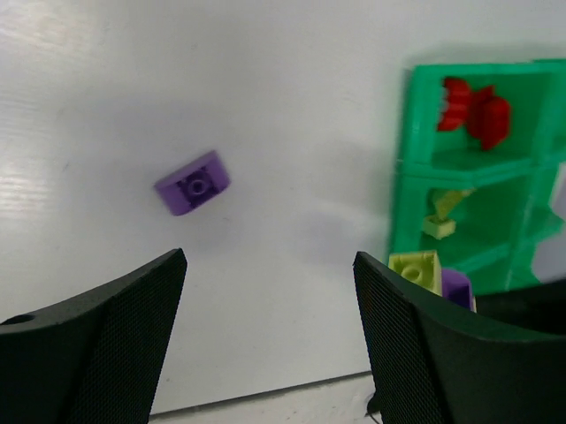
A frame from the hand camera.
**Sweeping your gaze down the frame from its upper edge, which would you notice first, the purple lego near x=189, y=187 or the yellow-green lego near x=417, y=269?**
The purple lego.

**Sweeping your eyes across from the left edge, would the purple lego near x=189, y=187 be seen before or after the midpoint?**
Before.

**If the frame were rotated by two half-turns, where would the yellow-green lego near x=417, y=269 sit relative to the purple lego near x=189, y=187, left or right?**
Right.

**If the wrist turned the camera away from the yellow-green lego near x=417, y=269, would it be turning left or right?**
Left.

